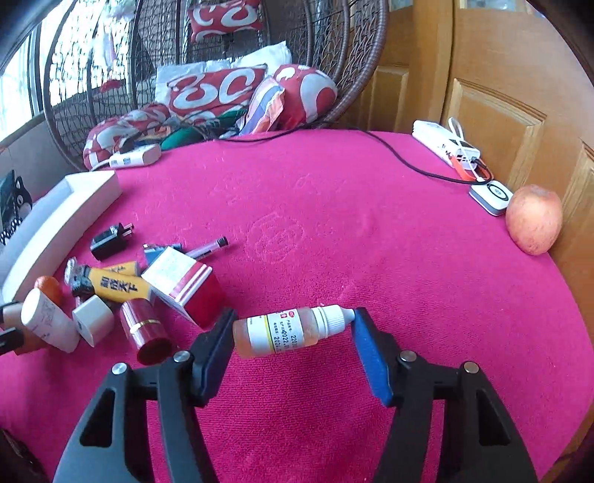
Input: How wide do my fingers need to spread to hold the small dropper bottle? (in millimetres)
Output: ~20 millimetres.
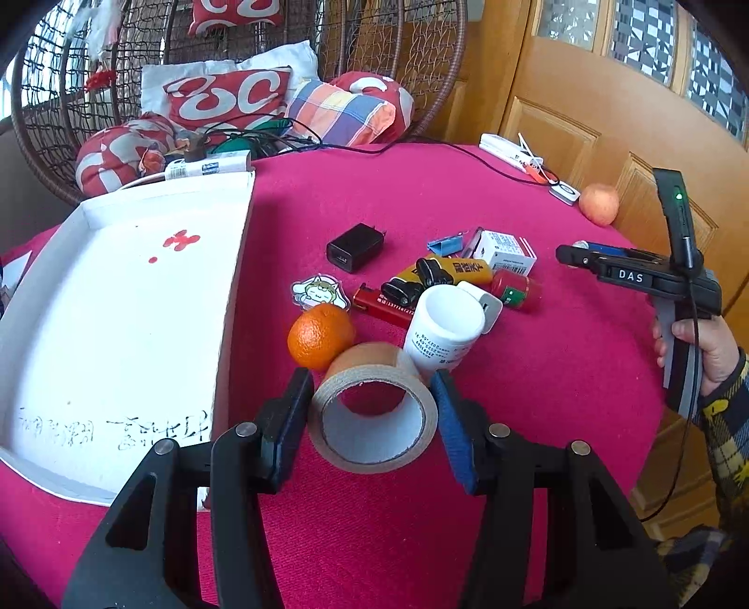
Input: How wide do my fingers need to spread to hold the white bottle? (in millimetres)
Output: ~33 millimetres.
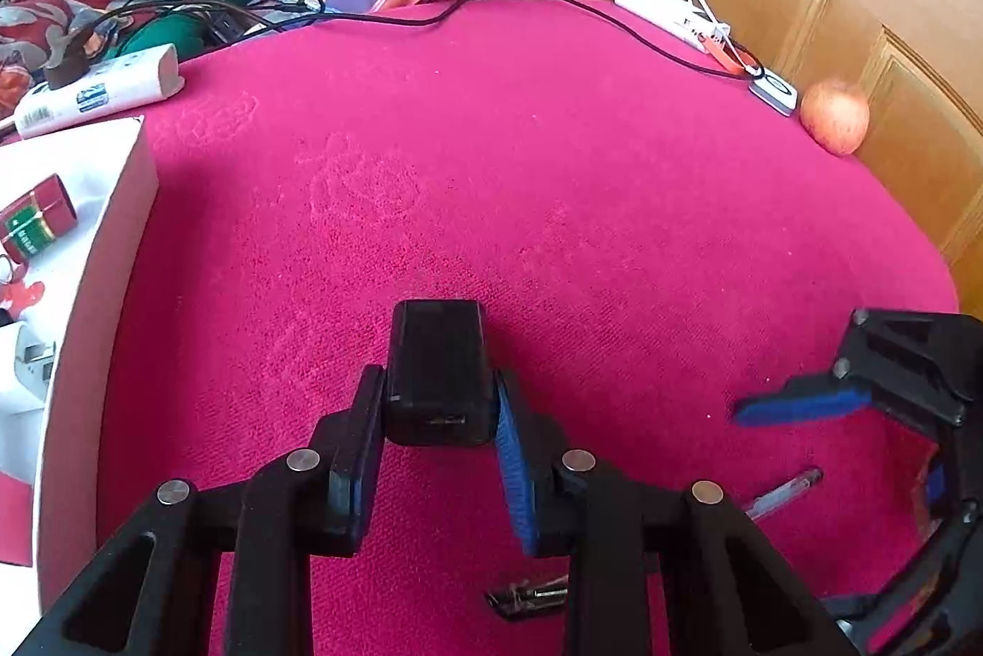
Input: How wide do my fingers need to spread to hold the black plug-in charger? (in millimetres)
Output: ~27 millimetres.
